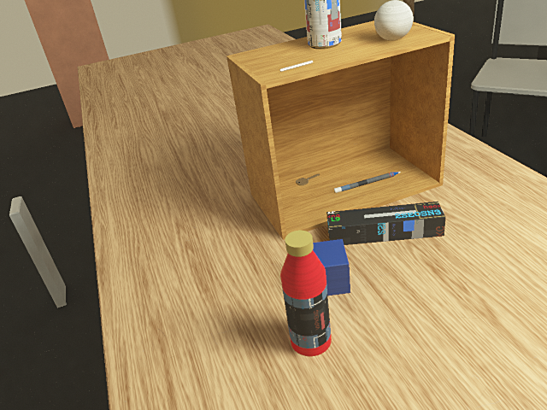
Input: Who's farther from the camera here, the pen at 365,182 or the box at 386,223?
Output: The pen
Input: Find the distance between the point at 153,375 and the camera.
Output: 60.7 cm
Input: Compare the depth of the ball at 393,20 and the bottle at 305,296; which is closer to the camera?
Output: The bottle
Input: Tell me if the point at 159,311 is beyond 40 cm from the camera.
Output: Yes
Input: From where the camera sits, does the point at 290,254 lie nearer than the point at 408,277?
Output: Yes
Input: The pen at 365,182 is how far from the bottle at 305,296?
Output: 39.6 cm
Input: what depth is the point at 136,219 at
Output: 90.9 cm
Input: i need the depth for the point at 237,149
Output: 109.8 cm
